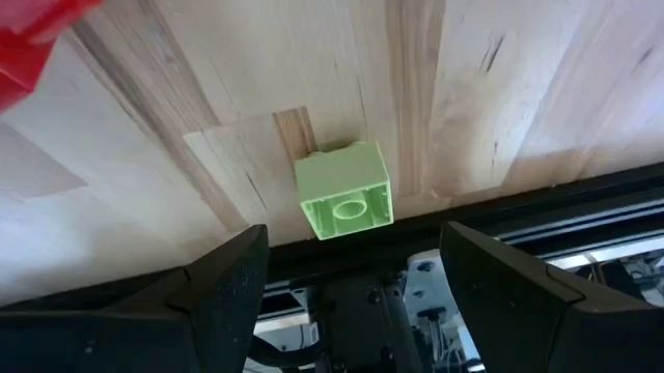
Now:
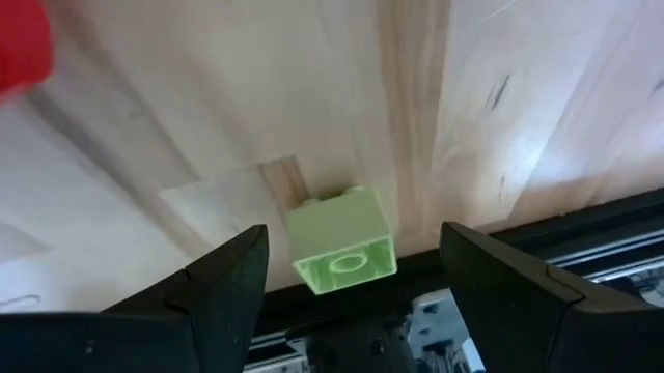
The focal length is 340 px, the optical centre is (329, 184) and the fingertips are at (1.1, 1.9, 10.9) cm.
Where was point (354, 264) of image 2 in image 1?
[355, 211]
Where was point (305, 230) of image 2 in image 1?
[311, 177]
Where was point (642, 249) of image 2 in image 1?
[627, 222]
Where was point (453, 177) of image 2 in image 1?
[449, 139]
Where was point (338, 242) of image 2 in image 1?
[341, 187]
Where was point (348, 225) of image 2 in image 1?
[350, 173]
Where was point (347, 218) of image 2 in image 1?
[350, 167]
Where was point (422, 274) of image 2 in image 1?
[417, 232]
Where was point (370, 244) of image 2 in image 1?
[370, 189]
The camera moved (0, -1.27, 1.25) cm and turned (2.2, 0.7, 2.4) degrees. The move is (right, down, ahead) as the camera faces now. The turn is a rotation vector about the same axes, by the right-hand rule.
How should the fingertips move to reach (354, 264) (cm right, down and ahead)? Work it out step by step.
Same point in image 1: (355, 211)
Lens distortion: small
With the camera's turn undone = (355, 211) rotated by (-2.2, -0.7, -2.4) degrees = (352, 223)
Shift in y = 223 - 264 = -41 px
Pixels from centre = 223 - 184 = 39 px
Depth = (focal length * move down - pixels from centre * move ahead) / shift = (340 * (-1.27) - 39 * 1.25) / (-41) = (-431.8 - 48.75) / (-41) = -480.55 / (-41) = 11.7 cm
Right of the camera = (x - centre x) * depth / focal length = (354 - 329) * 11.7 / 340 = 0.9 cm
Down from the camera = (y - centre y) * depth / focal length = (264 - 184) * 11.7 / 340 = 2.8 cm
From the fingertips = (right, down, depth) - fingertips = (0.9, 2.8, 11.7) - (1.1, 1.9, 10.9) = (-0.2, 0.9, 0.8) cm
If I closed now, would that point be between the fingertips? maybe
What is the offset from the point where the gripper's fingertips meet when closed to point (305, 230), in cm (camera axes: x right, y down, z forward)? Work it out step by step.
Same point in image 1: (311, 177)
Lens distortion: small
With the camera's turn undone = (311, 177) rotated by (-2.2, -0.7, -2.4) degrees = (307, 191)
Shift in y = 191 - 230 = -39 px
Pixels from centre = 191 - 184 = 7 px
Depth = (focal length * move down - pixels from centre * move ahead) / shift = (340 * (-1.27) - 7 * 1.25) / (-39) = (-431.8 - 8.75) / (-39) = -440.55 / (-39) = 11.3 cm
Right of the camera = (x - centre x) * depth / focal length = (305 - 329) * 11.3 / 340 = -0.8 cm
Down from the camera = (y - centre y) * depth / focal length = (230 - 184) * 11.3 / 340 = 1.5 cm
From the fingertips = (right, down, depth) - fingertips = (-0.8, 1.5, 11.3) - (1.1, 1.9, 10.9) = (-1.9, -0.4, 0.4) cm
If I closed now, would that point be between the fingertips? yes
